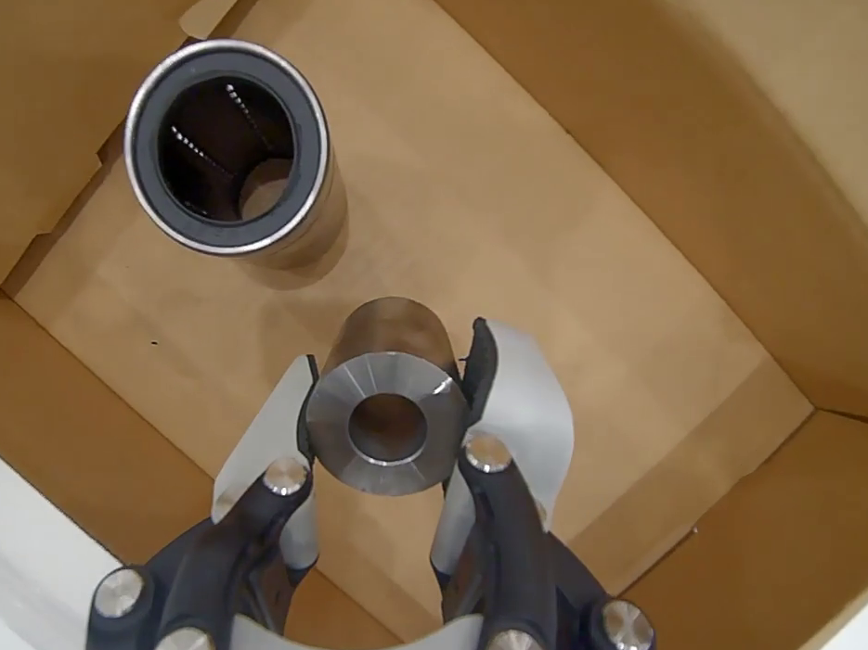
Prompt: Does the larger linear bearing measure less than 3 cm from side to side? Format: JSON
Response: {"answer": false}

Prompt: camera to the smooth metal bushing distance pls
[cm] A rough figure will do. Format: JSON
Response: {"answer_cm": 11}

Prompt: How far does the larger linear bearing lie from the point of view of this shot? [cm] A rough figure will do. Format: JSON
Response: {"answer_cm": 14}

